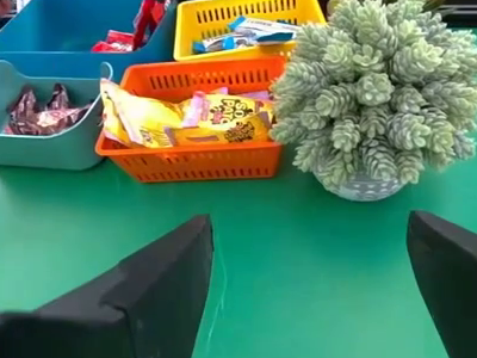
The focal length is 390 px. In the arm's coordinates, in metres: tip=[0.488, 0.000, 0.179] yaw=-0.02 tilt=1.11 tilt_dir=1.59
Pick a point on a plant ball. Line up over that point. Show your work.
Plant ball: pixel (385, 87)
Spot straight below the gripper: below the image
Offset right in the image ≈ 0.052 m
Offset up in the image ≈ 0.119 m
Image right, in the arm's axes = (cos(yaw), sin(yaw)) = (cos(-0.02), sin(-0.02)) = (1.000, -0.020)
Image up, in the arm's axes = (-sin(yaw), cos(yaw)) = (0.020, 1.000)
Move = offset right × image right + offset up × image up = 0.052 × (1.000, -0.020) + 0.119 × (0.020, 1.000) = (0.054, 0.118) m
Target = tip + move = (0.488, 0.000) + (0.054, 0.118) = (0.542, 0.118) m
Distance to move = √(0.054² + 0.118²) = 0.130 m
Lined up to begin with (within 0.02 m)? 0.130 ≥ 0.02, so no
